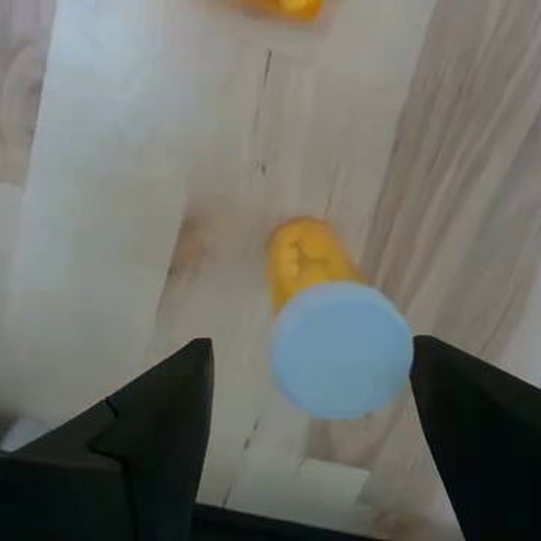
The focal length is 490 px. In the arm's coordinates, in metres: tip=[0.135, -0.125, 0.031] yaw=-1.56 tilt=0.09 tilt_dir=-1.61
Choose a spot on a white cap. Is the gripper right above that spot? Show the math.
White cap: pixel (341, 332)
Going straight down, the gripper lands at: (312, 360)
Error right in the image ~ 0.001 m
Error up in the image ~ 0.016 m
Image right, in the arm's axes = (cos(yaw), sin(yaw)) = (cos(-1.56), sin(-1.56)) = (0.011, -1.000)
Image up, in the arm's axes = (-sin(yaw), cos(yaw)) = (1.000, 0.011)
Move = error right * image right + error up * image up = 0.001 * (0.011, -1.000) + 0.016 * (1.000, 0.011) = (0.016, -0.001) m
New position = tip + move = (0.135, -0.125) + (0.016, -0.001) = (0.151, -0.126) m
Distance to move = sqrt(0.016**2 + (-0.001)**2) = 0.016 m
Lined up (within 0.02 m)? 0.016 < 0.02, so yes
